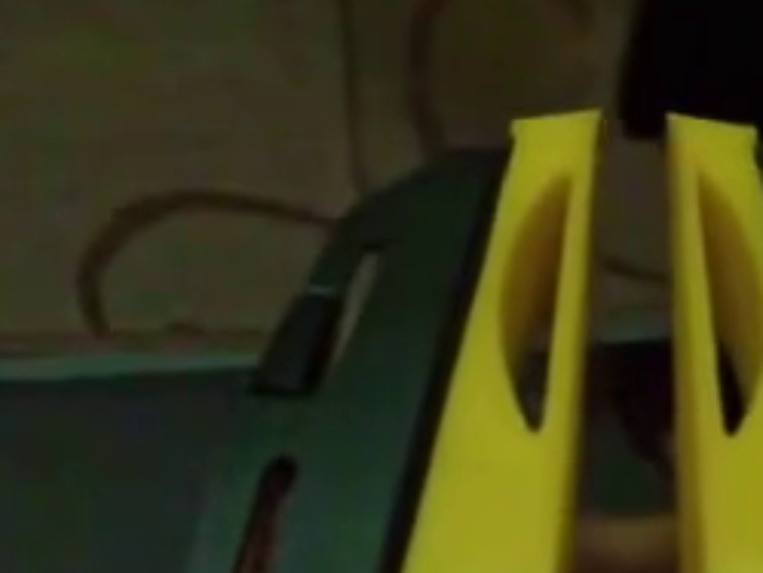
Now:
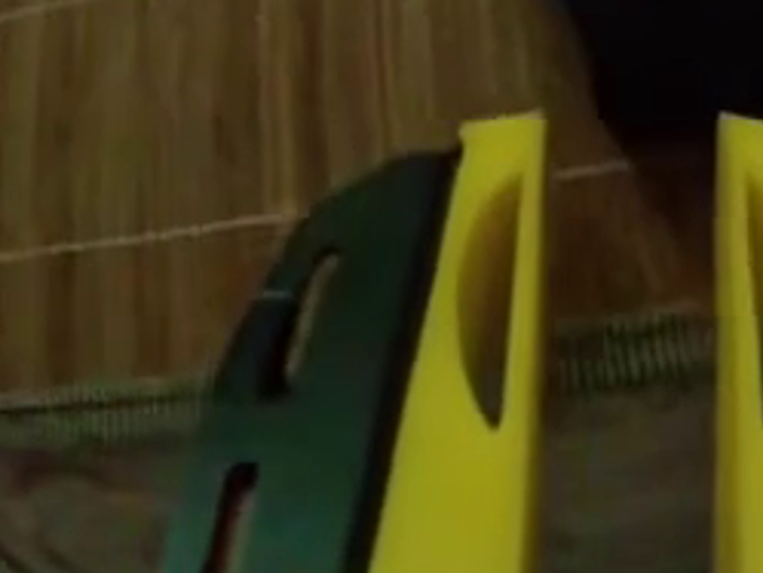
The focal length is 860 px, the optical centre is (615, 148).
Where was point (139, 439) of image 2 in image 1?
out of view
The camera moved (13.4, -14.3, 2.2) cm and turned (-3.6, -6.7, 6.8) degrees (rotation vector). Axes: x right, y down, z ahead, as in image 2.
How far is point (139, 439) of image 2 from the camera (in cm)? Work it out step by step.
Match in image 1: out of view, so can't triangulate
Depth by eye ≈ 18.3 cm
